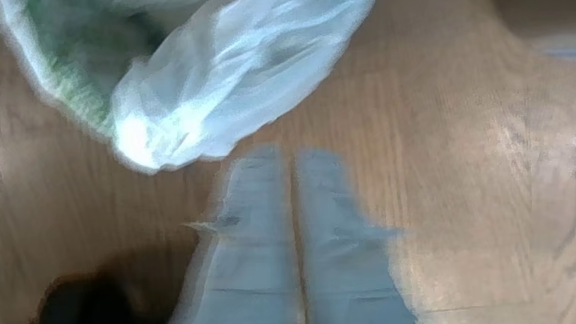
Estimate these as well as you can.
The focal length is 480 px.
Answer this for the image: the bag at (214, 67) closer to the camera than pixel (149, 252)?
yes
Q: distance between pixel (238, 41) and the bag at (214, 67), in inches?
About 0.7 inches apart.
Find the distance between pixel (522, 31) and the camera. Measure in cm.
Around 51.0 centimeters.
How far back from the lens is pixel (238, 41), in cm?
The camera is 24.5 centimeters from pixel (238, 41).
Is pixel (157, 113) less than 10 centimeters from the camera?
no
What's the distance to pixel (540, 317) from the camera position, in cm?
59.6 centimeters from the camera.
